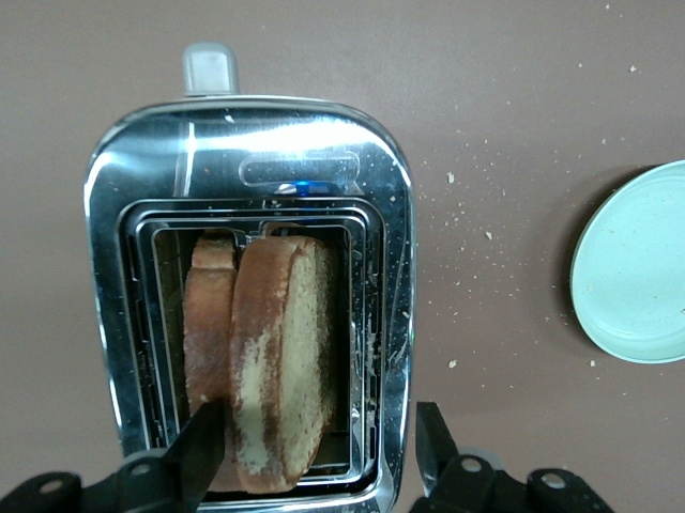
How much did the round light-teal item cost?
Can't tell from the photo
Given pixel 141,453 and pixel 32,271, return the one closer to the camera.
pixel 141,453
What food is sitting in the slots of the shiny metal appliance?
Bread
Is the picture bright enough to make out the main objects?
Yes, the scene is lit well enough to see the main objects clearly.
